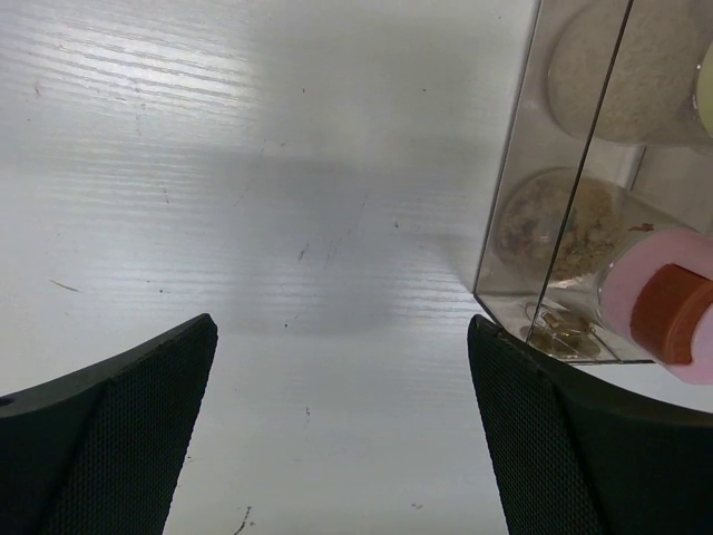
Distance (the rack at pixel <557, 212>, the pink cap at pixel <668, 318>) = 4.0 inches
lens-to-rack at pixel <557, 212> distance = 9.0 inches
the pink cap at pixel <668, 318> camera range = 5.4 inches
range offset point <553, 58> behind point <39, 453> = 5.3 inches
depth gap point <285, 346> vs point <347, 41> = 2.1 inches
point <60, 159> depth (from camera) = 7.4 inches
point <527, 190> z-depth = 8.9 inches
